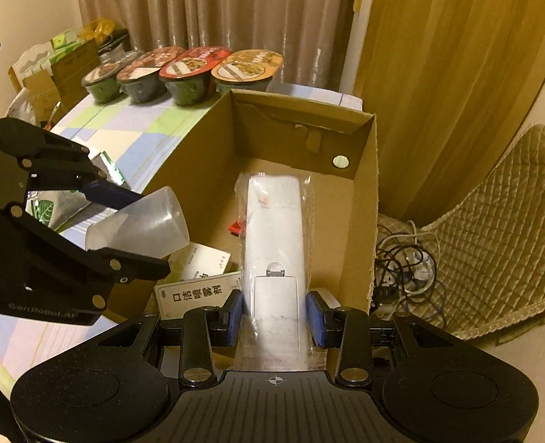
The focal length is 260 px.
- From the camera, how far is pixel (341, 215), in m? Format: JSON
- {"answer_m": 0.391}
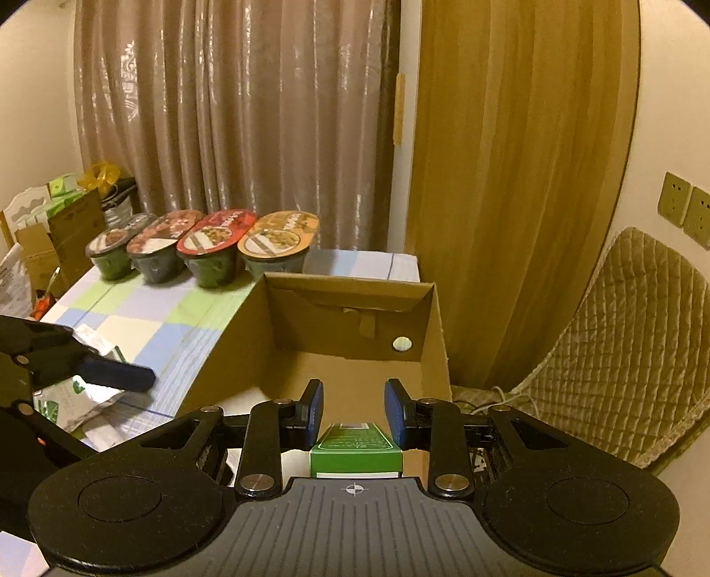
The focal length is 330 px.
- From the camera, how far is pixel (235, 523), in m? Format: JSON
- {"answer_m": 0.044}
